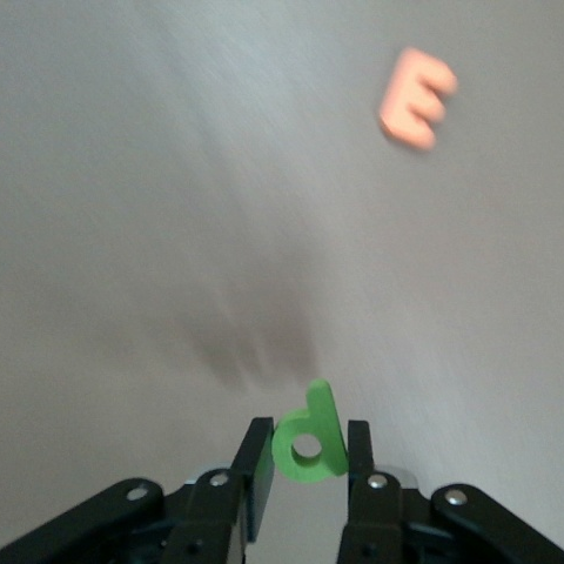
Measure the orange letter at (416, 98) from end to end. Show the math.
Physical size ≈ 3.4 cm
Edge pixels: (400, 139), (433, 58)
Apparent size = √((433 - 400)² + (139 - 58)²) = 87 px
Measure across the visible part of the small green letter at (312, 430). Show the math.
Physical size ≈ 2.1 cm
Edge pixels: (272, 440), (339, 425)
Apparent size = √((339 - 272)² + (440 - 425)²) = 69 px
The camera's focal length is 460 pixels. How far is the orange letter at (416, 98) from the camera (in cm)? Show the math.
Depth = focal length · physical size / apparent size = 460 · 3.4 / 87 = 18.0 cm
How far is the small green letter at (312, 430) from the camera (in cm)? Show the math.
Depth = focal length · physical size / apparent size = 460 · 2.1 / 69 = 14.0 cm
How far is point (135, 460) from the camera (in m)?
0.191
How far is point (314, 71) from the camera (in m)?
0.178
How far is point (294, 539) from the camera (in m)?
0.204
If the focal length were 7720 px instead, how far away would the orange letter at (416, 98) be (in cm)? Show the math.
Depth = focal length · physical size / apparent size = 7720 · 3.4 / 87 = 301.7 cm
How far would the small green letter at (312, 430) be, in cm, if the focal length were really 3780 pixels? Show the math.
Depth = focal length · physical size / apparent size = 3780 · 2.1 / 69 = 115.0 cm
